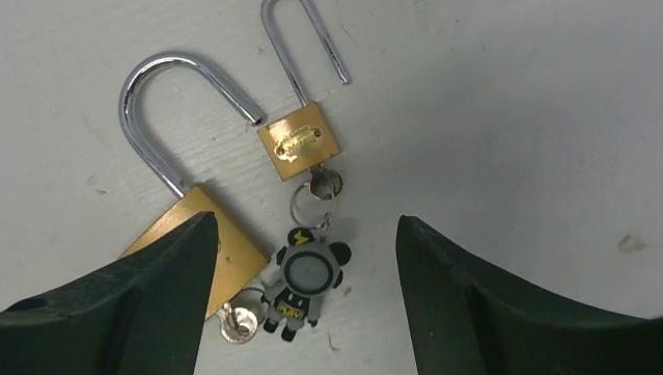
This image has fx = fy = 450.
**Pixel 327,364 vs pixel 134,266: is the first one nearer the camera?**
no

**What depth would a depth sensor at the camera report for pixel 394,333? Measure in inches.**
The depth is 8.8 inches.

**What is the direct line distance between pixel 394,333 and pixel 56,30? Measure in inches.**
Close to 8.8 inches.

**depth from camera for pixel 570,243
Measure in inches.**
The depth is 8.4 inches.

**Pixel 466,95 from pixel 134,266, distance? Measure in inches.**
roughly 6.4 inches

